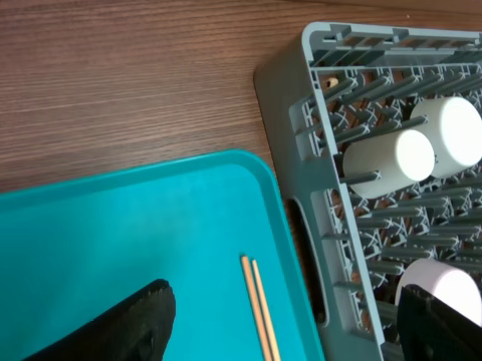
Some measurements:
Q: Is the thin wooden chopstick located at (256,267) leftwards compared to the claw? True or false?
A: True
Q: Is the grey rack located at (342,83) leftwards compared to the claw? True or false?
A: False
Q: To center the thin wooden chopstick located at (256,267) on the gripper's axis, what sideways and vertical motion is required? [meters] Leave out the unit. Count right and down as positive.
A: -0.033, 0.171
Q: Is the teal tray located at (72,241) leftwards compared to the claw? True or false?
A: True
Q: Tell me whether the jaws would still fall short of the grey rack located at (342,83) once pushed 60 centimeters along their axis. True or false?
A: False
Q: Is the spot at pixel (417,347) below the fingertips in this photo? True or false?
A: True
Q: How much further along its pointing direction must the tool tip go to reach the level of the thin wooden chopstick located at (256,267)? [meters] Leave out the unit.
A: 0.210
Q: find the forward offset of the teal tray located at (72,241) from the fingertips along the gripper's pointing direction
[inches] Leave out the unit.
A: 6.4
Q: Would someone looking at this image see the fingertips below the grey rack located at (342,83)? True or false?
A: True
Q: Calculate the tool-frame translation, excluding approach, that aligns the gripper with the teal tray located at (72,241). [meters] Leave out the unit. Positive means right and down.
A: -0.189, 0.101
